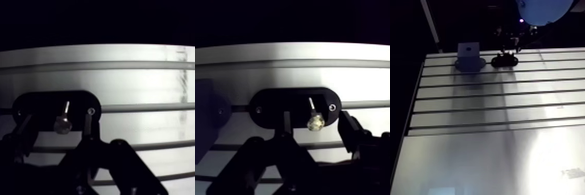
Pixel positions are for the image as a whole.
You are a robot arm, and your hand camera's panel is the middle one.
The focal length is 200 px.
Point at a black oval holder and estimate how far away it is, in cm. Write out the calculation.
Pixel: (269, 106)
Endpoints: (248, 109), (341, 106)
Apparent size = √((341 - 248)² + (109 - 106)²) = 93 px
Real size ≈ 10.6 cm
Depth = focal length · real size / apparent size = 200 · 10.6 / 93 = 22.8 cm
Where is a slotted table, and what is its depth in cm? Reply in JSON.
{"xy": [383, 77], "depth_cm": 22.2}
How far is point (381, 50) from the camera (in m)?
0.216
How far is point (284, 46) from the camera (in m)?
0.217
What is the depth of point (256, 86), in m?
0.225
